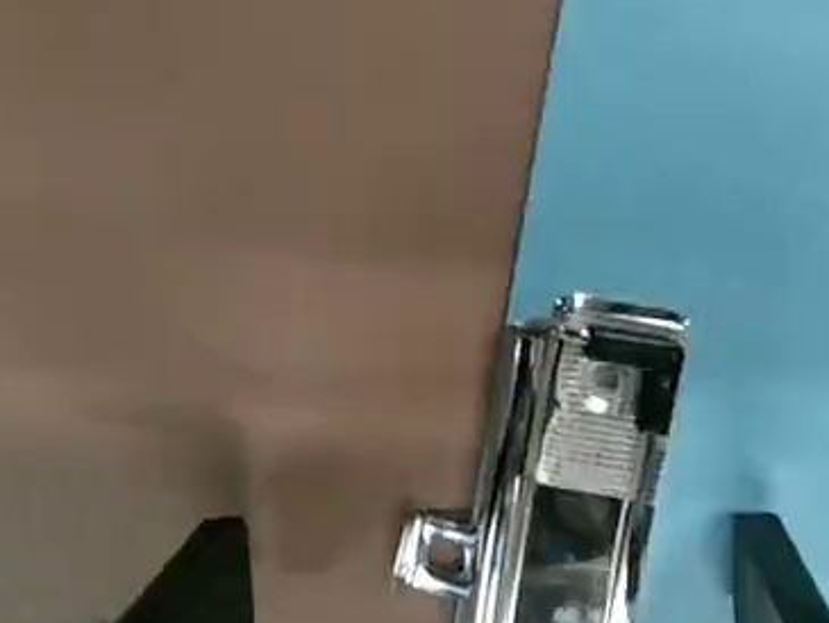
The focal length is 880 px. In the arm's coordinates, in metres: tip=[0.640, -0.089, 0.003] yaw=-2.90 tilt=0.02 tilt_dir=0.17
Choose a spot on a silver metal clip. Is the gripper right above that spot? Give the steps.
Silver metal clip: pixel (541, 565)
Spot straight below the gripper: (499, 525)
Gap right in the picture ≈ 0.008 m
Gap up in the picture ≈ -0.002 m
Picture right, in the arm's axes = (cos(yaw), sin(yaw)) = (cos(-2.90), sin(-2.90)) = (-0.971, -0.239)
Picture up, in the arm's axes = (-sin(yaw), cos(yaw)) = (0.239, -0.971)
Move = gap right × picture right + gap up × picture up = 0.008 × (-0.971, -0.239) + (-0.002) × (0.239, -0.971) = (-0.008, 0.000) m
New position = tip + move = (0.640, -0.089) + (-0.008, 0.000) = (0.632, -0.089) m
Distance to move = √((-0.008)² + 0.000²) = 0.008 m
Lined up (within 0.02 m)? 0.008 < 0.02, so yes
